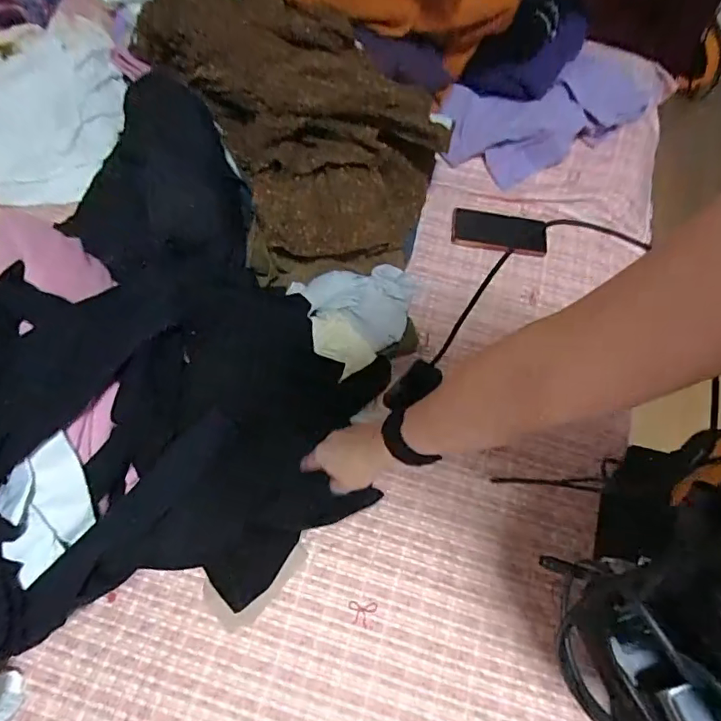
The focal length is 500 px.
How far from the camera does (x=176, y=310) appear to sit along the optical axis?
61.6cm

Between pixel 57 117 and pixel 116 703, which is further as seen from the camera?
pixel 57 117

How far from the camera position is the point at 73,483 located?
507mm

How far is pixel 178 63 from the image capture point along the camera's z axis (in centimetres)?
75.6

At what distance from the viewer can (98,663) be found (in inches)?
21.79

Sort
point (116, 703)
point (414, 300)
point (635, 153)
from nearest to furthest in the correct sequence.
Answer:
point (116, 703) → point (414, 300) → point (635, 153)

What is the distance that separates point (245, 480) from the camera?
1.950 feet

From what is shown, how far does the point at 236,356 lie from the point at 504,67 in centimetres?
66.3

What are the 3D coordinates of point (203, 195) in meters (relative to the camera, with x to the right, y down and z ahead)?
(-0.219, -0.230, 0.697)

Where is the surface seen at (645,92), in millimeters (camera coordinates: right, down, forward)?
(511, -481, 899)

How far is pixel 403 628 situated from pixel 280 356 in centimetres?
36.1

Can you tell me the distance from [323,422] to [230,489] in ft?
0.467

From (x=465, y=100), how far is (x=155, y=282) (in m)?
0.597

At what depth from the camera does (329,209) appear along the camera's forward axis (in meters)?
0.689

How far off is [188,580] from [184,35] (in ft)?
2.407

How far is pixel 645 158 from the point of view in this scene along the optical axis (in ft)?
2.915

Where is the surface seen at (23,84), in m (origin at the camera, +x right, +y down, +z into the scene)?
(-0.568, -0.465, 0.846)

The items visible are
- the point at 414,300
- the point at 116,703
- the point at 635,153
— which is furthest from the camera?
the point at 635,153

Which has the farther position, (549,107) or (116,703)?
(549,107)

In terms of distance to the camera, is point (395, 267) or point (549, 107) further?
point (549, 107)

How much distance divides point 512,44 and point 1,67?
0.866 metres

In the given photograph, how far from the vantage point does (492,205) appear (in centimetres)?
89.9

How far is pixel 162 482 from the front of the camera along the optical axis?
553 mm
